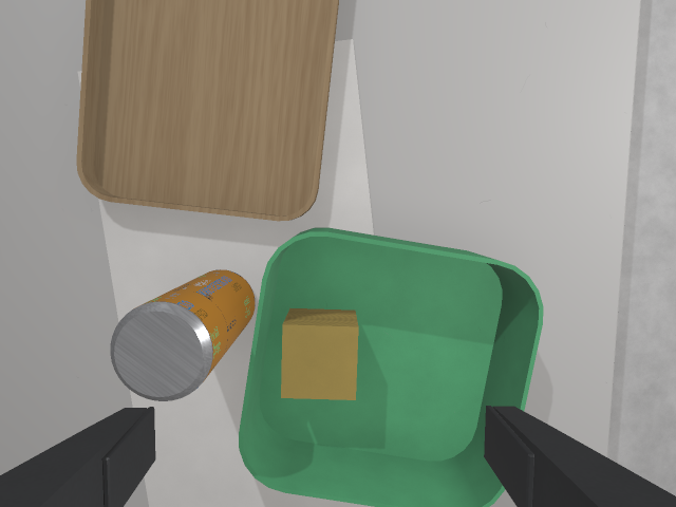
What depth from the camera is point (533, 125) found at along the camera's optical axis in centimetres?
35.4

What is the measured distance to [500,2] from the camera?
34.5 centimetres

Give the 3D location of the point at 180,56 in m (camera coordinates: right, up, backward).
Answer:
(-0.119, 0.149, -0.343)

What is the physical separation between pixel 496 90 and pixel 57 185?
35.1cm

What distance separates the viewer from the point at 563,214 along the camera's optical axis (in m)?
0.361

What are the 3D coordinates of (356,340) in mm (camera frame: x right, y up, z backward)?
(13, -60, -312)

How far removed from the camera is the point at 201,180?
0.352 meters

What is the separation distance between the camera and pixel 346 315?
344 mm

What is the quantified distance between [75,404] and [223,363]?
0.127 metres

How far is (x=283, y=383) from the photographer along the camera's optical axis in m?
0.314

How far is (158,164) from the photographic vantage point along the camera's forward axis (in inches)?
13.82

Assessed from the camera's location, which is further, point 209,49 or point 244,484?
point 244,484

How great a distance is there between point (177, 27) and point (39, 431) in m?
0.343

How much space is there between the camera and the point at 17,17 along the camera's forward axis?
0.344 meters

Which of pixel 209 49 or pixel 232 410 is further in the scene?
pixel 232 410

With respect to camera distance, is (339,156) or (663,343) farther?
(663,343)

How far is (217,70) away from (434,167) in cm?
18.3
